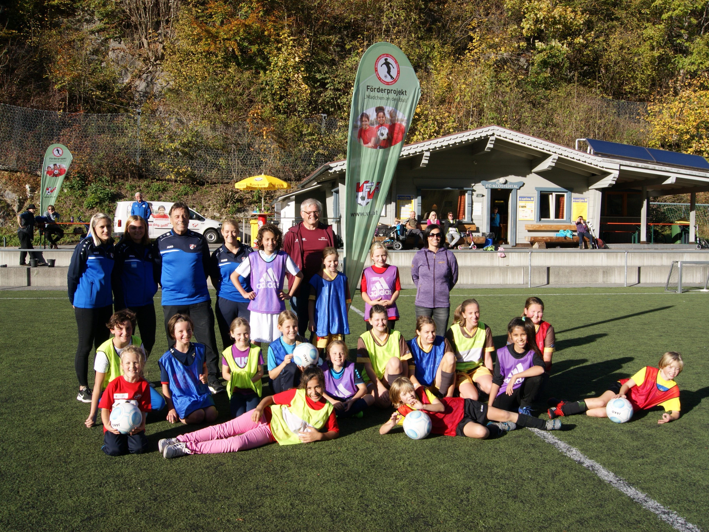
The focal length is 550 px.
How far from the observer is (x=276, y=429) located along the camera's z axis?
13.5 feet

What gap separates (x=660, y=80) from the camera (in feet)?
117

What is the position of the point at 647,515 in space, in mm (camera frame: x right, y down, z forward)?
(1607, 1368, 3043)

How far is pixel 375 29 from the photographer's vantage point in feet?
112

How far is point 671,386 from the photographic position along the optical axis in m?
4.65

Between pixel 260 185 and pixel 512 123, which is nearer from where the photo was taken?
pixel 260 185

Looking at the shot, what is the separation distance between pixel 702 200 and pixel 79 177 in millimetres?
35087

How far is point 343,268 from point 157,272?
196 centimetres

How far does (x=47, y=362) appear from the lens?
639 centimetres

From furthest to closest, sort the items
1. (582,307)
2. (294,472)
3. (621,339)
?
(582,307) > (621,339) > (294,472)

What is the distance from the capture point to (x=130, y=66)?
32.6 m

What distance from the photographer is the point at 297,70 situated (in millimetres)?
30453

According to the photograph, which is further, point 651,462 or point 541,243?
point 541,243

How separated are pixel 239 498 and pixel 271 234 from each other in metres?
2.62

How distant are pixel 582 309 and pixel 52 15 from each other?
35402 millimetres

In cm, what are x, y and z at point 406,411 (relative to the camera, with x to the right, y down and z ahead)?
(41, 113, 432)

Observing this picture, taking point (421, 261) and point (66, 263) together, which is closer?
point (421, 261)

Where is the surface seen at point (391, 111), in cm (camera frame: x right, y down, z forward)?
(40, -168, 600)

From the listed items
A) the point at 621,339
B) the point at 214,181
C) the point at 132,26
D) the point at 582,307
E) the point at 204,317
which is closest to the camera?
the point at 204,317

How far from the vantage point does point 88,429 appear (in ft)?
14.2

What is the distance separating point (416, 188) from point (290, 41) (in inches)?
602

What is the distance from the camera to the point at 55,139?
80.5 feet

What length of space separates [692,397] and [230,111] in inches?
1061
